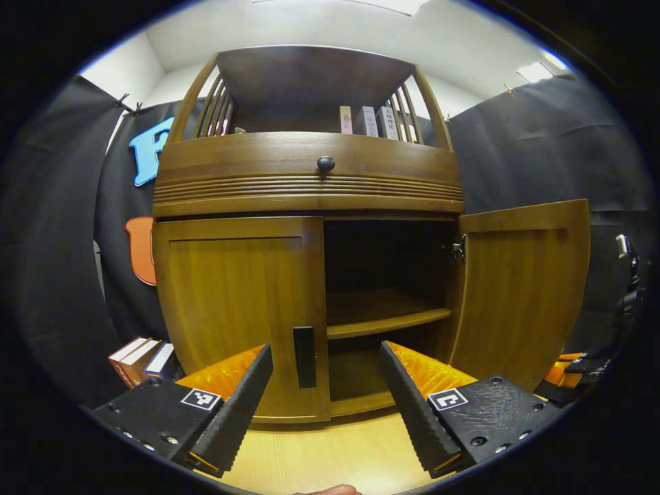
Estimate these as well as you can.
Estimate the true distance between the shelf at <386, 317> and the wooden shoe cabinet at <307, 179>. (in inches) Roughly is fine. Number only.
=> 12
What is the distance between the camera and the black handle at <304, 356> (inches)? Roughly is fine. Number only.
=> 12
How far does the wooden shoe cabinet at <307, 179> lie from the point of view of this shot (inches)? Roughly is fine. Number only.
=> 12
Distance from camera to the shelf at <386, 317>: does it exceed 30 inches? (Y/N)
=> N
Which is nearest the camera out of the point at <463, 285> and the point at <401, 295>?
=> point at <463, 285>
